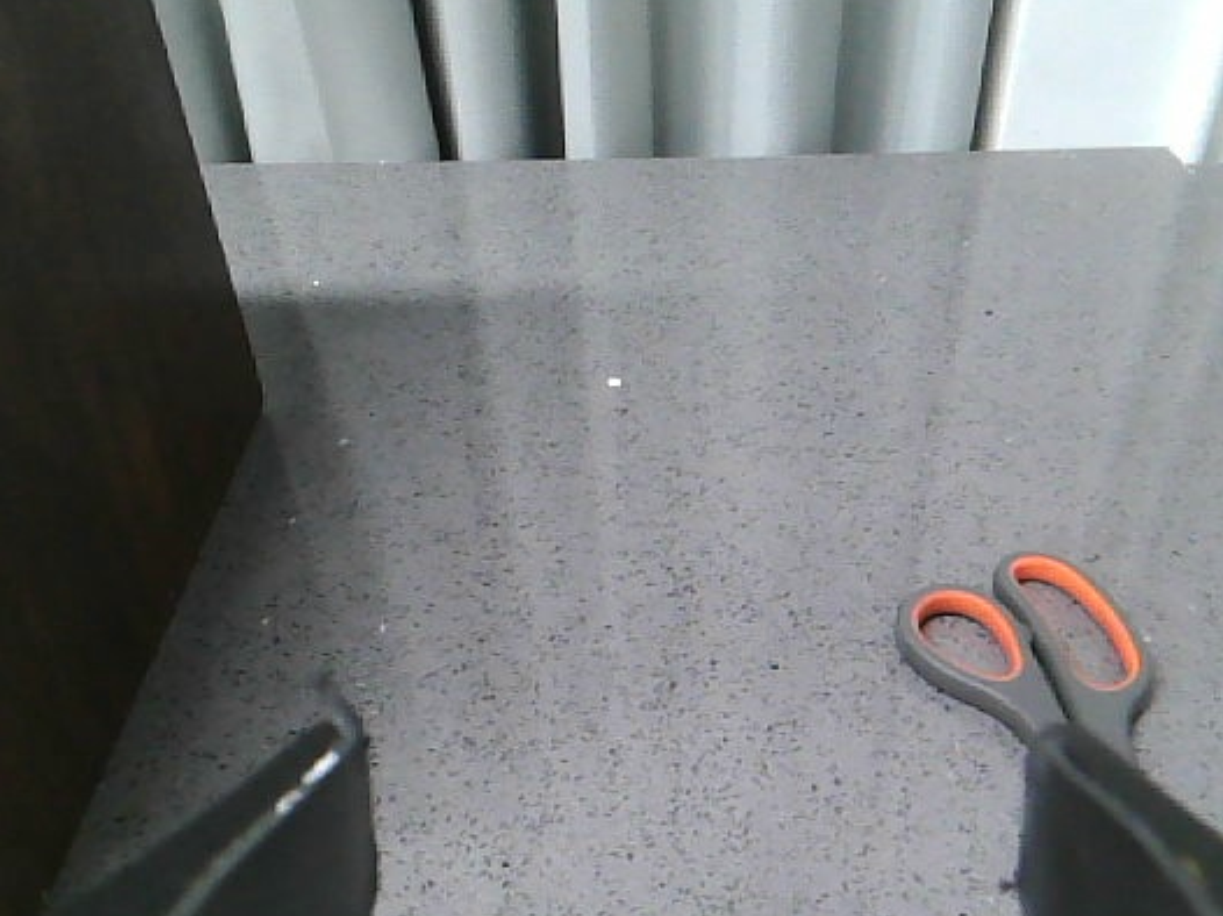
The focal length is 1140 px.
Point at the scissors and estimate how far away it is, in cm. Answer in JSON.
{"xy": [1042, 689], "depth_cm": 36.4}
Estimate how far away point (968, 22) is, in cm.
67.3
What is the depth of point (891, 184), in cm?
67.9
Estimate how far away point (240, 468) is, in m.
0.461
